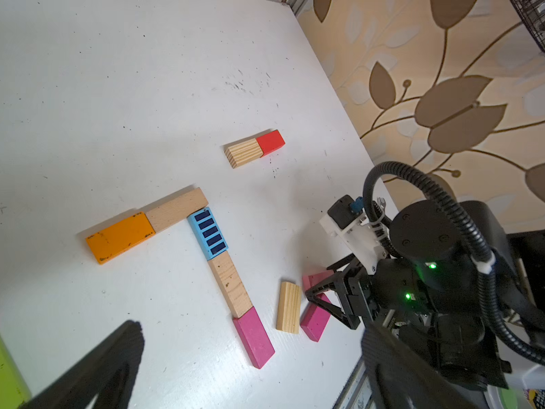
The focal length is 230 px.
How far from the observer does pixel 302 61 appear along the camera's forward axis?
56.9cm

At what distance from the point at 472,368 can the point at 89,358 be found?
45.1 cm

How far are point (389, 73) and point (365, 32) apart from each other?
11.4 cm

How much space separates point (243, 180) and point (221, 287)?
152 millimetres

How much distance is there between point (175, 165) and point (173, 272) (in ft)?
0.425

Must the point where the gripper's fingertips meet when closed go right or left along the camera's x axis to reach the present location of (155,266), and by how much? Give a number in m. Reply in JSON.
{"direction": "left", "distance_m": 0.123}

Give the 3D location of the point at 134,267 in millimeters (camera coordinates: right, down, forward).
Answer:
(-149, 63, 233)

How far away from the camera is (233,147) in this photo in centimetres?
34.5

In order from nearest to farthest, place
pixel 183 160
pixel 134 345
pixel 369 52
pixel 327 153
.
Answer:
pixel 134 345 < pixel 183 160 < pixel 327 153 < pixel 369 52

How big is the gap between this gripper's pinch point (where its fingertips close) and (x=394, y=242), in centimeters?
17.6

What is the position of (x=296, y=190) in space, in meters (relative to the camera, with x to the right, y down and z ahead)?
(0.041, -0.023, 0.417)

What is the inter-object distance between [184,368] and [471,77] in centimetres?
69.9

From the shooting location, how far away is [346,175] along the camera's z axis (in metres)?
0.527

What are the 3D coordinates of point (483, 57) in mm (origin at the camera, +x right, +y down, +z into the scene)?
(413, -272, 484)

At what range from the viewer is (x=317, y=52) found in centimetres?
68.1

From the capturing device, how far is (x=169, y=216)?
0.258 metres

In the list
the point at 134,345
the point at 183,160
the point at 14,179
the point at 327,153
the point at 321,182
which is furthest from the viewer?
the point at 327,153

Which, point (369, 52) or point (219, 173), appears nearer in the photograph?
point (219, 173)

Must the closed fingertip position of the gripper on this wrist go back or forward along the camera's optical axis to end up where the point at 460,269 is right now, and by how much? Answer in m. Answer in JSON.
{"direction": "forward", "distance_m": 0.101}

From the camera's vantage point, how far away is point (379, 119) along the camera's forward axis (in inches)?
25.01

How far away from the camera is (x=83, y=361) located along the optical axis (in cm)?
6.6

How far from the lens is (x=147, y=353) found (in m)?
0.219

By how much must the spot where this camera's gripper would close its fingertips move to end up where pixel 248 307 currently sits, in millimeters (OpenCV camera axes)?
(-23, 70, 187)

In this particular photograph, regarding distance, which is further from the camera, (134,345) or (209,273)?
(209,273)

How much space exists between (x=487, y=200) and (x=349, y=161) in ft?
1.029

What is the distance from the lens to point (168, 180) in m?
0.283

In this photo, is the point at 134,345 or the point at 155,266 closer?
the point at 134,345
